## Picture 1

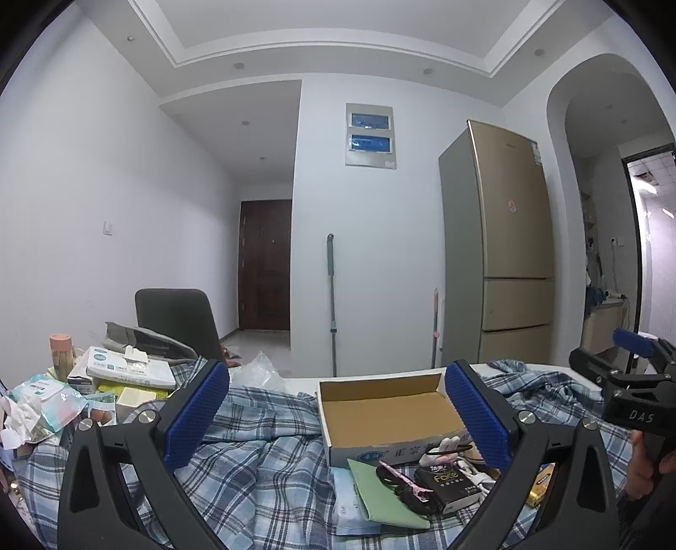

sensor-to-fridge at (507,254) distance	103.7cm
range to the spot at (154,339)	43.4cm
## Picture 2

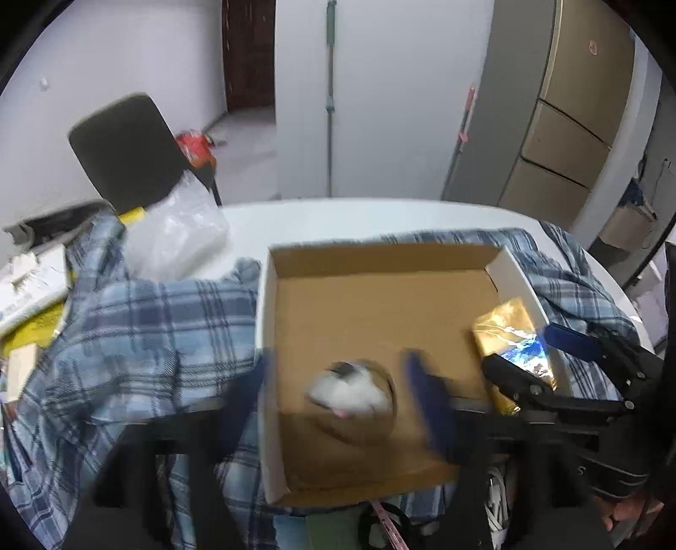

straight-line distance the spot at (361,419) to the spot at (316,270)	13.0cm
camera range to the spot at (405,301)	22.7cm
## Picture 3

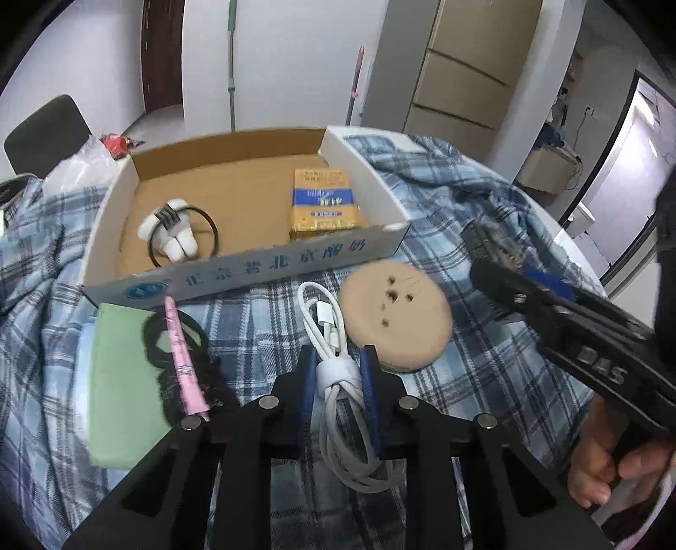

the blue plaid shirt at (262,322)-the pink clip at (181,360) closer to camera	the pink clip
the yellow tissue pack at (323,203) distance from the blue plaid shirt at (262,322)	11.2cm
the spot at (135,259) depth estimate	16.3cm
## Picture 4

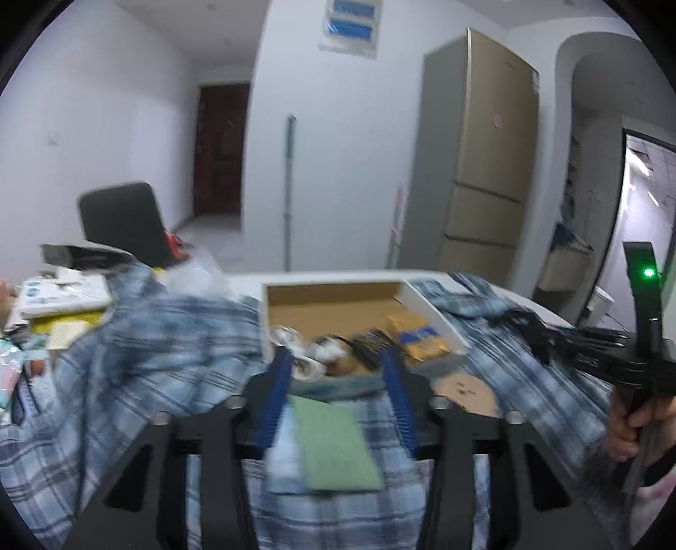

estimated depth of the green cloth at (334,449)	17.4cm
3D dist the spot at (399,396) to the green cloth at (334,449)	12.8cm
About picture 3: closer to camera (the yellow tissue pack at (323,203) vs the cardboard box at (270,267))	the cardboard box
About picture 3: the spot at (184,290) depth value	14.4cm
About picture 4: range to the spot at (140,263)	36.7cm
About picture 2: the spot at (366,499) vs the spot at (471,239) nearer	the spot at (366,499)
